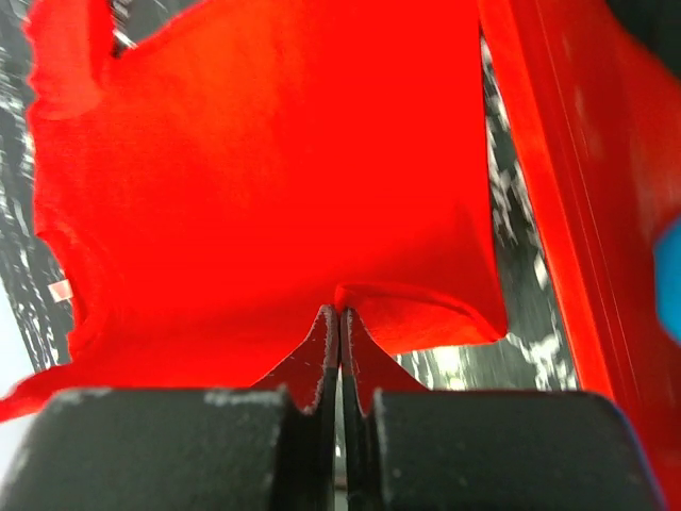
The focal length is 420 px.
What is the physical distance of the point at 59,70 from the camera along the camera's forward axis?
18.34 inches

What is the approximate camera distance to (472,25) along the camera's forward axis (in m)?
0.245

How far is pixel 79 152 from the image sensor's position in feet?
1.485

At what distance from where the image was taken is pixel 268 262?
349mm

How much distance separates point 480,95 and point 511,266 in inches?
4.41

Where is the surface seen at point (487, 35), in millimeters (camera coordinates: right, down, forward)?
(64, -101, 186)

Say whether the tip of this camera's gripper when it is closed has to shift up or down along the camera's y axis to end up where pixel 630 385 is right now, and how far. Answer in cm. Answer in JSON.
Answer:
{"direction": "down", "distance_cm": 5.7}

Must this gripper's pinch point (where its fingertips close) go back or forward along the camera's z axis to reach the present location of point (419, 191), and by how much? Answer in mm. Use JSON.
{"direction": "forward", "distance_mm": 131}

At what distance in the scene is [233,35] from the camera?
33.4 cm

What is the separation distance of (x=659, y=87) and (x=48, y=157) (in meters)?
0.579

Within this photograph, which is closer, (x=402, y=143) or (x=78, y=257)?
(x=402, y=143)

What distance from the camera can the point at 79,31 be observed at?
1.440ft

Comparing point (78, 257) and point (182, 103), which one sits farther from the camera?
point (78, 257)

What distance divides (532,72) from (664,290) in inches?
4.84

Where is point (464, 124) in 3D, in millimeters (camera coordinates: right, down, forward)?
(75, -85, 261)

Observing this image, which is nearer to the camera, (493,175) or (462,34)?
(462,34)

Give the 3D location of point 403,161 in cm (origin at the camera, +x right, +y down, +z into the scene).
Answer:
(4.0, -6.7, 28.1)

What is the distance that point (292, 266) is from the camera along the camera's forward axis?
338 mm

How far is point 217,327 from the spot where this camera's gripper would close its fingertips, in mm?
272

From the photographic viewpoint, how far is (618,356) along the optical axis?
249 millimetres

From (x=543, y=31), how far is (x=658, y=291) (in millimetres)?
155

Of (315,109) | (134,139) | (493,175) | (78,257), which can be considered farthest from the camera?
(78,257)

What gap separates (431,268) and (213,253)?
0.203 m

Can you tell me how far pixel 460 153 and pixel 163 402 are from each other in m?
0.261

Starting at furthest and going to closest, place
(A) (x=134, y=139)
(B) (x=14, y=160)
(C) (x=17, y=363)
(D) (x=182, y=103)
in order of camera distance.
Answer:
(C) (x=17, y=363), (B) (x=14, y=160), (A) (x=134, y=139), (D) (x=182, y=103)

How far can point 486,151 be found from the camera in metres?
0.261

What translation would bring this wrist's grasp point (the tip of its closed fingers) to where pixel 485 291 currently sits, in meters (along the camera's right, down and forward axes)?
(0.093, 0.001, 0.120)
